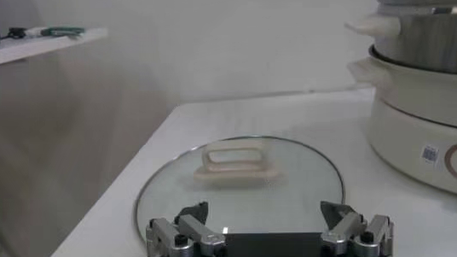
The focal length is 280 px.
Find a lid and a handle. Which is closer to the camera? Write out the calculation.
Lid: at (263, 178), depth: about 41.2 cm
Handle: at (379, 26), depth: about 32.1 cm
Depths: 32.1 < 41.2
Closer: handle
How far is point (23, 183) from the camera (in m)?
0.947
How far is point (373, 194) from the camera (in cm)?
35.4
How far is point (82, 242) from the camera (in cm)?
33.9
